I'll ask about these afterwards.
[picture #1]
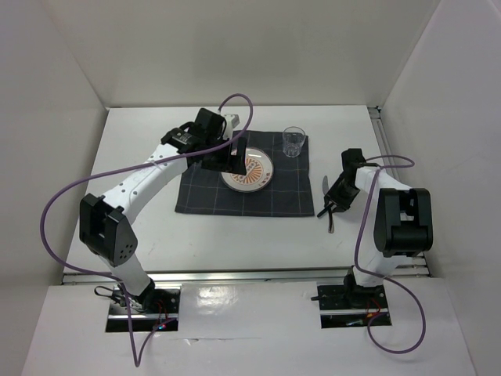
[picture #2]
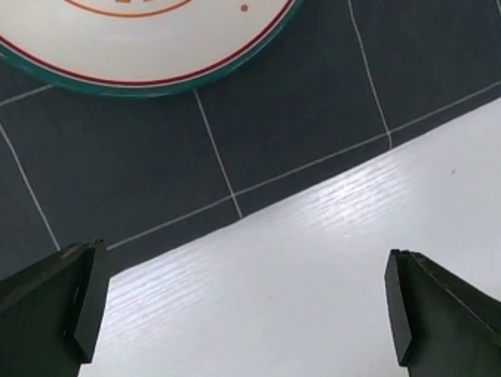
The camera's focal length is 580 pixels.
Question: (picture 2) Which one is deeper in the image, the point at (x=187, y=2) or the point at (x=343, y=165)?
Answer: The point at (x=343, y=165) sits farther back.

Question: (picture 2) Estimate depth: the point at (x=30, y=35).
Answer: 27.2 cm or so.

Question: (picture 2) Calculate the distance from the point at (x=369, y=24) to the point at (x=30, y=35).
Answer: Just about 17.9 cm.

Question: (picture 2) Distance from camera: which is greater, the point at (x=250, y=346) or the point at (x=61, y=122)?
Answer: The point at (x=250, y=346) is further away.

